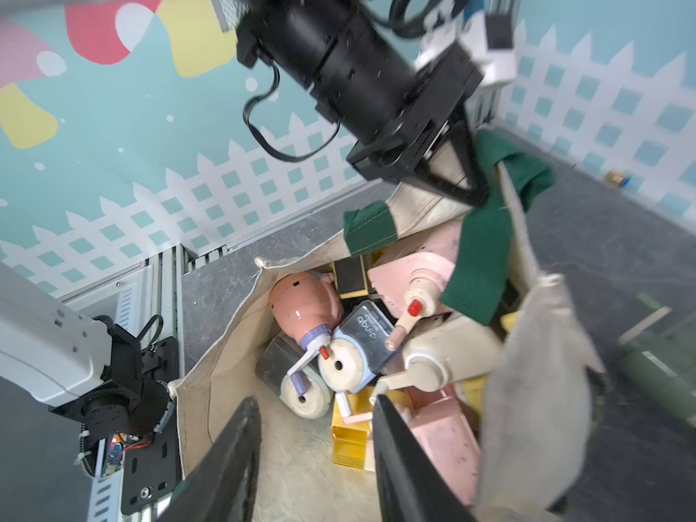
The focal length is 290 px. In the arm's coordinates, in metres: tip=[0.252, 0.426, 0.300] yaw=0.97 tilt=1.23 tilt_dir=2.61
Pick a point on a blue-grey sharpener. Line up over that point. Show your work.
Blue-grey sharpener: at (361, 344)
Where the gripper would land: (376, 510)
Gap right in the image ≈ 0.007 m, after correcting for the viewing angle (in raw pixels, the point is left of the landing spot)
Gap up in the image ≈ 0.107 m
Image right, in the arm's axes = (cos(yaw), sin(yaw)) = (cos(0.97), sin(0.97)) = (0.565, 0.825)
Image up, in the arm's axes = (-sin(yaw), cos(yaw)) = (-0.825, 0.565)
Move = gap right × image right + gap up × image up = 0.007 × (0.565, 0.825) + 0.107 × (-0.825, 0.565) = (-0.084, 0.066) m
Goal = tip + move = (0.252, 0.426) + (-0.084, 0.066) = (0.168, 0.492) m
Distance to move = √((-0.084)² + 0.066²) = 0.107 m
Lined up before moving (within 0.02 m)? 0.107 ≥ 0.02, so no
